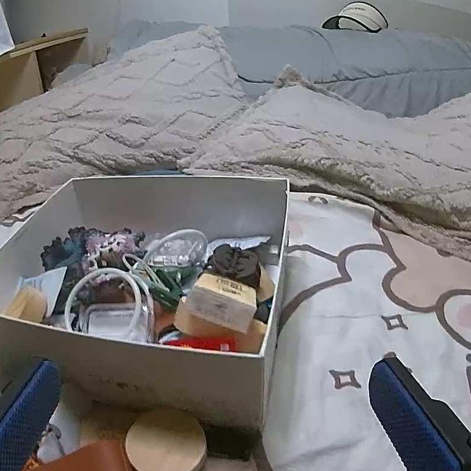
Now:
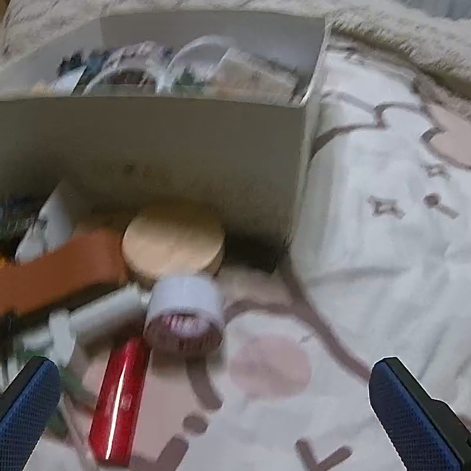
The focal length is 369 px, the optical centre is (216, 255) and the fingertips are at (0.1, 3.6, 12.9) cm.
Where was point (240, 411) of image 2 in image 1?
out of view
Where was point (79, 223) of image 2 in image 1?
[84, 420]
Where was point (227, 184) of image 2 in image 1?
[205, 399]
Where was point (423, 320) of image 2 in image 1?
out of view
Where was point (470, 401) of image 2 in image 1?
out of view
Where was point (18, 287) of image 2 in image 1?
out of view
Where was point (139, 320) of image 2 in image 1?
out of view
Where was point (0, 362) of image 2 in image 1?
out of view
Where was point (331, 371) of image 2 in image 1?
out of view
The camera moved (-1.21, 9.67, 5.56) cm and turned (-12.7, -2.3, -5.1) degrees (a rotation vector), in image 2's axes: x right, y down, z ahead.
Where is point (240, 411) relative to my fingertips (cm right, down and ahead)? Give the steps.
Match in image 1: out of view, so can't triangulate
Depth by eye ≈ 18.4 cm
Right of the camera ≈ 1.3 cm
Down from the camera ≈ 8.3 cm
Offset = (right, down, depth) - fingertips = (1.3, 8.3, 18.4) - (0.1, 3.6, 12.9) = (1.2, 4.7, 5.5) cm
If I closed now, would that point be between the fingertips? no
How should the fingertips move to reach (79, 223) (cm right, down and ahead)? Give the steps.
Match in image 1: (84, 420)
Lens distortion: too large to triangulate
Depth by eye ≈ 27.8 cm
Right of the camera ≈ -10.9 cm
Down from the camera ≈ -2.5 cm
Offset = (right, down, depth) - fingertips = (-10.9, -2.5, 27.8) - (0.1, 3.6, 12.9) = (-11.0, -6.1, 14.9) cm
If I closed now, would that point be between the fingertips? no
